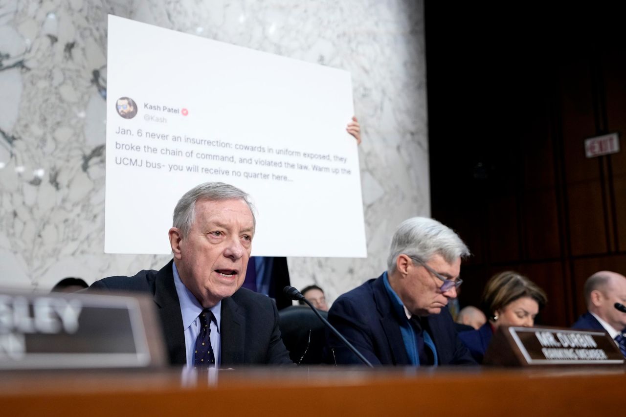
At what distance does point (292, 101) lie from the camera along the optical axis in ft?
11.1

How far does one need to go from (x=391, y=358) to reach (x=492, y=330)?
4.09 ft

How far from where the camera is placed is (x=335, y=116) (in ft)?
11.5

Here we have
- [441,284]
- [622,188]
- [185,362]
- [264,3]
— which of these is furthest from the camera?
[622,188]

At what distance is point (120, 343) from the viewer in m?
0.59

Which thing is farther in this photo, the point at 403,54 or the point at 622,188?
the point at 622,188

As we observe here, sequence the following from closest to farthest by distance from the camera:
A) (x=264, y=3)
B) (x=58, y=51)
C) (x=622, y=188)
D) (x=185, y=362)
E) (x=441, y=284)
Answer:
(x=185, y=362), (x=441, y=284), (x=58, y=51), (x=264, y=3), (x=622, y=188)

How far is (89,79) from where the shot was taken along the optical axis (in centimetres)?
323

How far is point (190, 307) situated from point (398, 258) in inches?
38.7

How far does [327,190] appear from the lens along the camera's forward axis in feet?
11.0

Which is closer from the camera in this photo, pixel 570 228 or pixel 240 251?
pixel 240 251

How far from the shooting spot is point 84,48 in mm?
3250

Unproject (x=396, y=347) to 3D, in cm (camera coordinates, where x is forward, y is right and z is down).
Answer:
(243, 33, 55)

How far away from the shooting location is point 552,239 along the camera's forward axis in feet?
26.1

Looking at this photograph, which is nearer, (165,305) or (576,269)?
(165,305)

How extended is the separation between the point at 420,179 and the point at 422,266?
2.33 meters

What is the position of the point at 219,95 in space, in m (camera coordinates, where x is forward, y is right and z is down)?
(3.12, -0.48, -0.58)

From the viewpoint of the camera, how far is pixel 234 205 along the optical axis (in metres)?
2.11

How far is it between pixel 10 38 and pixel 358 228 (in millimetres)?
2023

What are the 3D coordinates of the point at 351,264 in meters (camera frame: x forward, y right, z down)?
(4.26, 0.27, 0.39)

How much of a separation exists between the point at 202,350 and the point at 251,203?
0.55 meters

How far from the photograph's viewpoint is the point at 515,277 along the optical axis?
3711mm

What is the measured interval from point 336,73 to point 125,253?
1578 millimetres
